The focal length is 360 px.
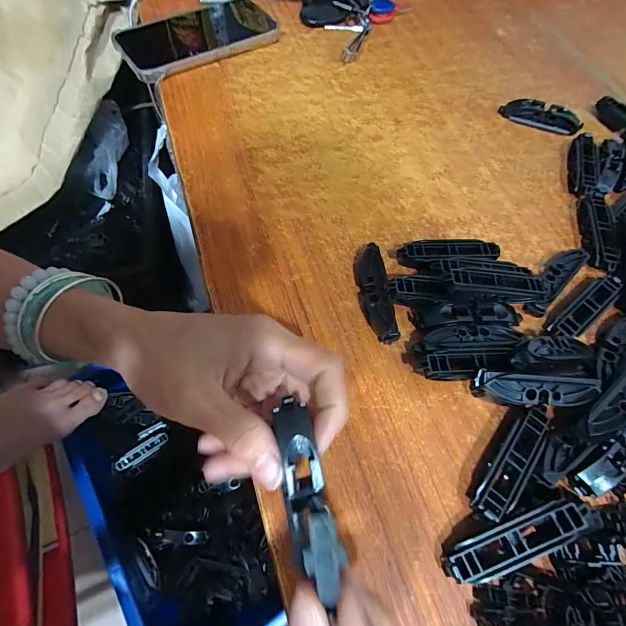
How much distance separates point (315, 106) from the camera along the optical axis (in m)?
0.367

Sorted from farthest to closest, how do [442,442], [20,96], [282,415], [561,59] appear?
[20,96] → [561,59] → [442,442] → [282,415]

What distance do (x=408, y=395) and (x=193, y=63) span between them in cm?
38.6

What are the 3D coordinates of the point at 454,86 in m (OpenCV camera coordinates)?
(0.156, -0.249, 0.396)

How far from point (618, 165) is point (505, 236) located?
0.454 feet

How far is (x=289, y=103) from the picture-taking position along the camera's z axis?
37.0cm

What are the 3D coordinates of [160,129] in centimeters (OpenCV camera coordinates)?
(-24.7, -29.9, 58.6)

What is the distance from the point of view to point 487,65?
414mm

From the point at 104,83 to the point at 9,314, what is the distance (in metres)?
0.535

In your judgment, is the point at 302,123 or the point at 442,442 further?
the point at 302,123

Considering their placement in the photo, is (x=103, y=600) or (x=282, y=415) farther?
(x=103, y=600)

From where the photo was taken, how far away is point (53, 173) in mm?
613

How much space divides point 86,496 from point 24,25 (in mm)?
734

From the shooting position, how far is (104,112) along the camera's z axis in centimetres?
69.5

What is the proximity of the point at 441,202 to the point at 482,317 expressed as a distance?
123mm

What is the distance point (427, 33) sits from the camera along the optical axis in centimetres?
44.5

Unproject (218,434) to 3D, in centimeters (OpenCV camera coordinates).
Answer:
(-4.0, 5.2, 15.4)

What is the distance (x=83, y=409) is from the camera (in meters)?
0.429

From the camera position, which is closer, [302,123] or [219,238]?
[219,238]

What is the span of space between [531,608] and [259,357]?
0.193 meters

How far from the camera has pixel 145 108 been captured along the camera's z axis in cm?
77.3

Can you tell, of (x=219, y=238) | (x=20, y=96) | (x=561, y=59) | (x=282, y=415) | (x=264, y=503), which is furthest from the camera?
(x=20, y=96)

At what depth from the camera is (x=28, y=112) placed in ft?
1.975
